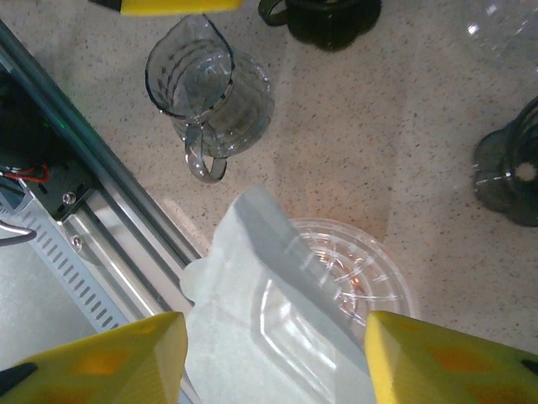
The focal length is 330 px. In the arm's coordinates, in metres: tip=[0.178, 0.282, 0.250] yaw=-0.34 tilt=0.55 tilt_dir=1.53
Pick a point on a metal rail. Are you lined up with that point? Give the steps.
Metal rail: at (110, 244)
Going straight down, the gripper lands at: (317, 255)
Offset right in the picture ≈ -0.235 m
Offset up in the picture ≈ 0.010 m
Picture right, in the arm's axes = (cos(yaw), sin(yaw)) = (cos(-0.34), sin(-0.34)) = (0.943, -0.333)
Picture up, in the arm's axes = (-sin(yaw), cos(yaw)) = (0.333, 0.943)
Move = offset right × picture right + offset up × picture up = -0.235 × (0.943, -0.333) + 0.010 × (0.333, 0.943) = (-0.218, 0.088) m
Goal = tip + move = (0.178, 0.282) + (-0.218, 0.088) = (-0.040, 0.370) m
Length of the move = √((-0.218)² + 0.088²) = 0.235 m
Lined up (within 0.02 m)? 0.235 ≥ 0.02, so no
